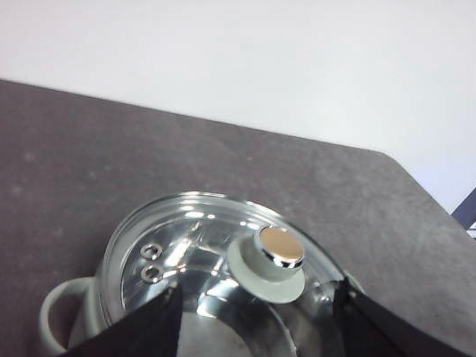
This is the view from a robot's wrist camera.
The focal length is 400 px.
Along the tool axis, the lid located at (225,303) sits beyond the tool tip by 28.0 centimetres.
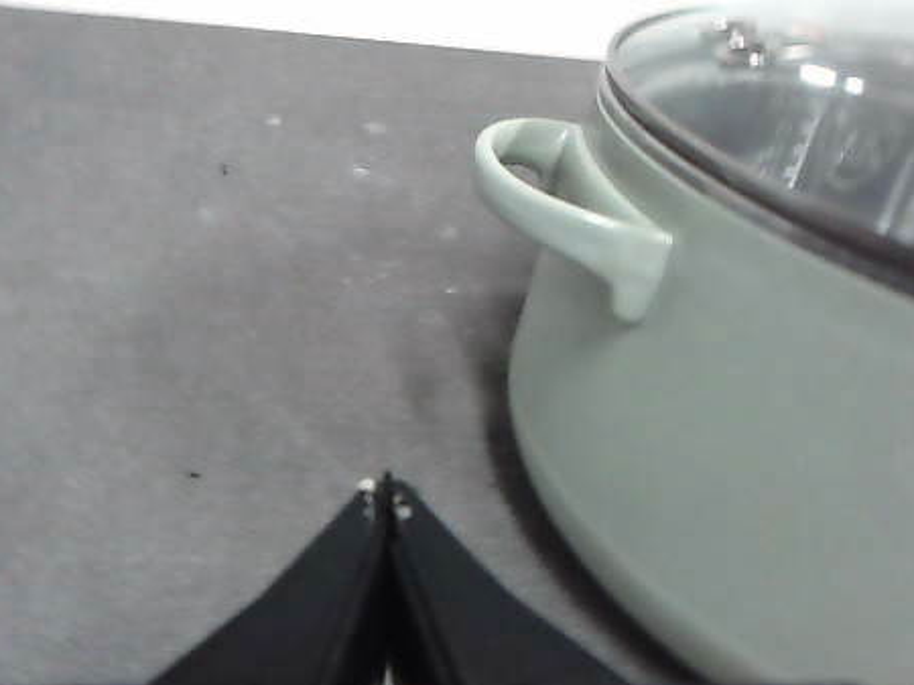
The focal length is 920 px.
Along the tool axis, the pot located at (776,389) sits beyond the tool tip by 8.5 centimetres.
